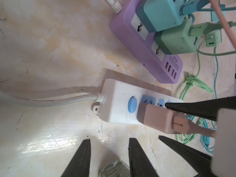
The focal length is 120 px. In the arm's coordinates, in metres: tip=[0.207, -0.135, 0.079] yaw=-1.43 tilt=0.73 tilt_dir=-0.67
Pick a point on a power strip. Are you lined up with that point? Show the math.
Power strip: at (113, 102)
Where the gripper would land if it went straight down: (76, 120)
Error right in the image ≈ 0.035 m
Error up in the image ≈ 0.022 m
Image right, in the arm's axes = (cos(yaw), sin(yaw)) = (cos(-1.43), sin(-1.43)) = (0.140, -0.990)
Image up, in the arm's axes = (-sin(yaw), cos(yaw)) = (0.990, 0.140)
Move = error right × image right + error up × image up = 0.035 × (0.140, -0.990) + 0.022 × (0.990, 0.140) = (0.027, -0.032) m
Target = tip + move = (0.207, -0.135) + (0.027, -0.032) = (0.234, -0.167) m
Distance to move = √(0.027² + (-0.032)²) = 0.042 m
Lined up (within 0.02 m)? 0.042 ≥ 0.02, so no
